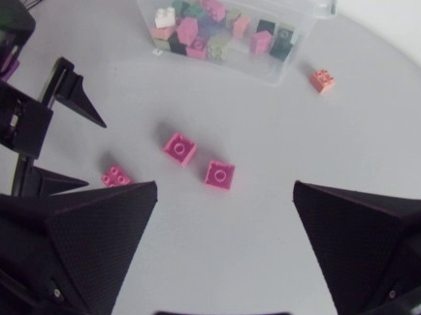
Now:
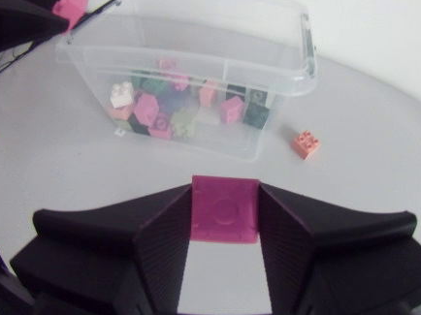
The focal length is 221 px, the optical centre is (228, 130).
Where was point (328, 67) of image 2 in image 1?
[349, 25]
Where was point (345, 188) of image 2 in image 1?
[353, 124]
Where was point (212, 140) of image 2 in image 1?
[243, 61]
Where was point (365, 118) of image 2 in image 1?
[377, 73]
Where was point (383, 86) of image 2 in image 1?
[398, 53]
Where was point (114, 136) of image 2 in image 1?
[152, 55]
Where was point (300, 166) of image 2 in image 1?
[316, 98]
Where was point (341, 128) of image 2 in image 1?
[355, 76]
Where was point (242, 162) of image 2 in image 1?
[266, 85]
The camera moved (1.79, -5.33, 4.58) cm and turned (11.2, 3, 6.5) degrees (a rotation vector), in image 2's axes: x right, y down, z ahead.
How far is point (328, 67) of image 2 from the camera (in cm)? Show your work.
Match in image 1: (349, 25)
Lens distortion: too large to triangulate
Depth by eye: about 46.5 cm
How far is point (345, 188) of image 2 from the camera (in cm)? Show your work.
Match in image 1: (353, 124)
Lens distortion: too large to triangulate
Depth by eye: about 28.6 cm
